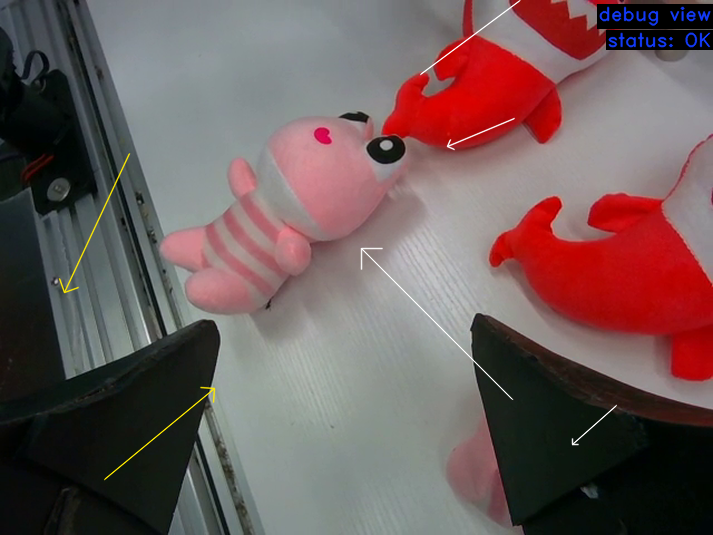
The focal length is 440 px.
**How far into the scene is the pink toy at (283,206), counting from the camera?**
31.5cm

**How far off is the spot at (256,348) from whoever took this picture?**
36.5cm

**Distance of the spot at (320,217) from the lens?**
30.8cm

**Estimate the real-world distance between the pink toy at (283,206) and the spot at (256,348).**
12.5cm

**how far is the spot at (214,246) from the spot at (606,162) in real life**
31.3cm

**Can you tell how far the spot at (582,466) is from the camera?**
7.5cm

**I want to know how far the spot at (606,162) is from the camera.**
34.4cm

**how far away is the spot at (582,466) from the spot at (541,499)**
2.3cm

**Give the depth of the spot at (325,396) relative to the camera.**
33.8cm

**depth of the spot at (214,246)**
33.7cm

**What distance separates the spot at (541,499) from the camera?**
9.3cm

